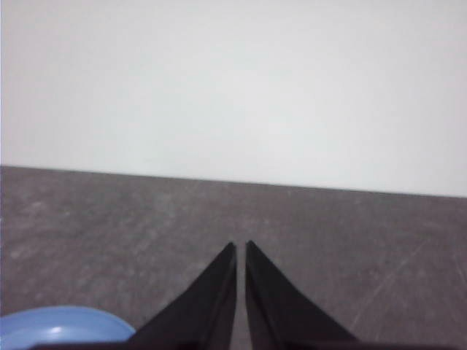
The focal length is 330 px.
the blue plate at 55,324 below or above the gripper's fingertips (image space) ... Below.
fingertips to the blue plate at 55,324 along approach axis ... 13 cm.
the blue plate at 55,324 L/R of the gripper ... Left.
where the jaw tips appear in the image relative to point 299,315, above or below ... Above.
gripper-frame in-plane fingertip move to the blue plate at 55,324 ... Left 17 cm and down 17 cm.
